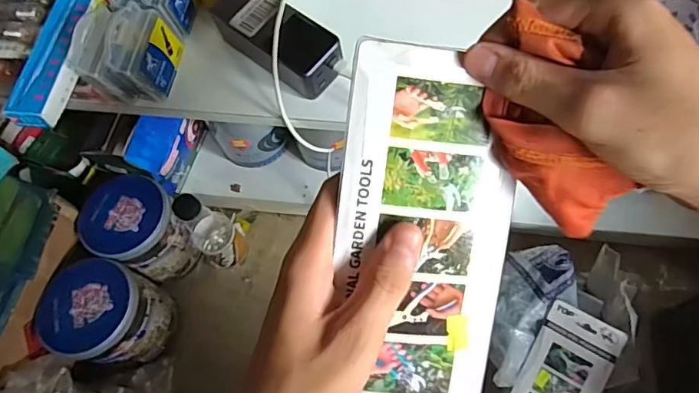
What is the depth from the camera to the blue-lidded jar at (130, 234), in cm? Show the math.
Opposite edges: (81, 208), (199, 258)
Actual size across the view ≈ 18.5 cm
Size in pixels = √((199 − 81)² + (258 − 208)²) = 128 px
Focal length ≈ 510 px
Depth = focal length × actual size / size in pixels = 510 × 18.5 / 128 = 73.7 cm
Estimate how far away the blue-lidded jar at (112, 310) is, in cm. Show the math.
Opposite edges: (34, 311), (175, 311)
Actual size across the view ≈ 18.6 cm
Size in pixels = 175 − 34 = 141 px
Depth = focal length × actual size / size in pixels = 510 × 18.6 / 141 = 67.3 cm
